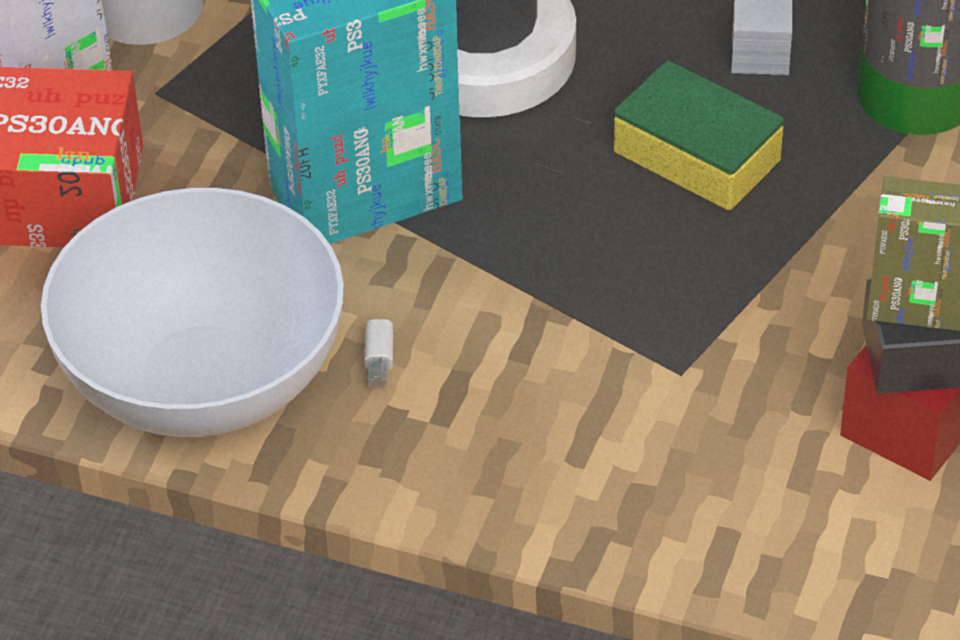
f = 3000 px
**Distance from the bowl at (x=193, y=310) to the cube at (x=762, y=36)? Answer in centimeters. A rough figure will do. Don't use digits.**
Forty centimetres.

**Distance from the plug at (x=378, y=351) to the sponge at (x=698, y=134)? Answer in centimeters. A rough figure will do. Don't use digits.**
Twenty-five centimetres.

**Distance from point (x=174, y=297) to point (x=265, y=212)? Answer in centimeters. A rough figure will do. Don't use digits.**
Eight centimetres.

